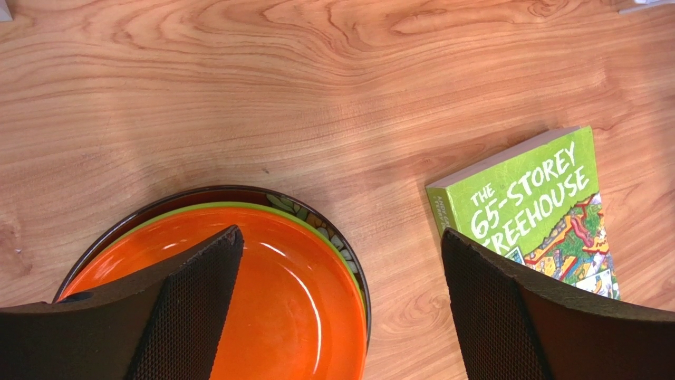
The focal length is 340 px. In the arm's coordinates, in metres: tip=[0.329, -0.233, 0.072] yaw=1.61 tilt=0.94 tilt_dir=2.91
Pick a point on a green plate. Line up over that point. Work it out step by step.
Green plate: pixel (304, 223)
Where the gripper would land: (318, 229)
Offset right in the picture ≈ -0.008 m
Offset up in the picture ≈ 0.003 m
Picture right, in the arm's axes = (cos(yaw), sin(yaw)) = (cos(1.61), sin(1.61)) = (-0.039, 0.999)
Picture up, in the arm's axes = (-sin(yaw), cos(yaw)) = (-0.999, -0.039)
Move = offset right × picture right + offset up × picture up = -0.008 × (-0.039, 0.999) + 0.003 × (-0.999, -0.039) = (-0.003, -0.008) m
Target = tip + move = (0.329, -0.233) + (-0.003, -0.008) = (0.326, -0.241) m
Distance to move = √((-0.003)² + (-0.008)²) = 0.009 m
Lined up before the move (within 0.02 m)? 0.009 < 0.02, so yes
